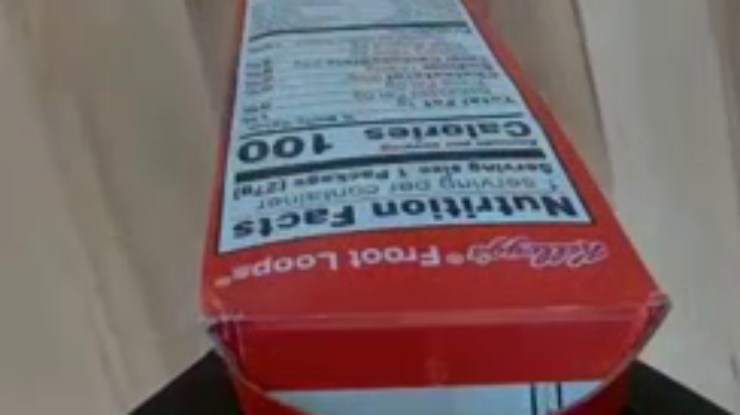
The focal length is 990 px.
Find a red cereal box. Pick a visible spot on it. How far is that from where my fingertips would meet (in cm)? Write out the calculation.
Where the fingertips would meet: at (424, 379), depth ≈ 11.0 cm
Red cereal box: at (432, 301), depth ≈ 8.1 cm
Ahead = object depth - fingertip depth = 8.1 - 11.0 = -2.9 cm
Right of the fingertips ≈ -0.2 cm
Down from the fingertips ≈ -1.1 cm
Total distance = √(ahead² + right² + down²) = √((-2.9)² + (-0.2)² + (-1.1)²) = 3.1 cm
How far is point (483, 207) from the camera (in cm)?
9.4
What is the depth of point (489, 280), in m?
0.083
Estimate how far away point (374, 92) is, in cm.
12.2
